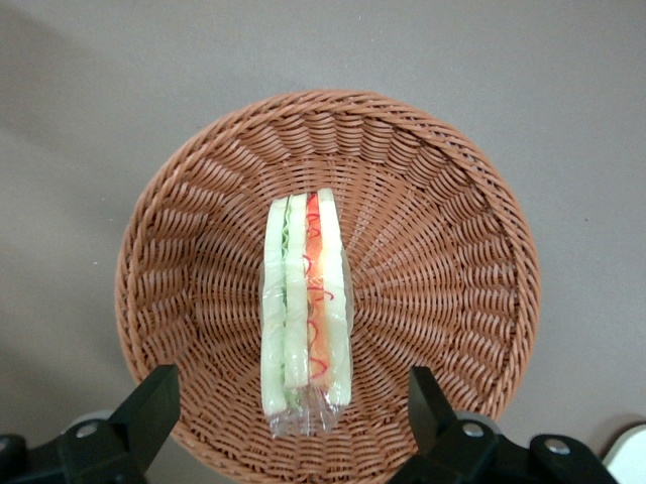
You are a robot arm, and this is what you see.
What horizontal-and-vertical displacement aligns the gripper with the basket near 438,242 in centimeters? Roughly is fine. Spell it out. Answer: right by ten centimetres, up by three centimetres
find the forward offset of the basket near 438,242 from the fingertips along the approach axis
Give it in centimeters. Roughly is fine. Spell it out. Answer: fifteen centimetres
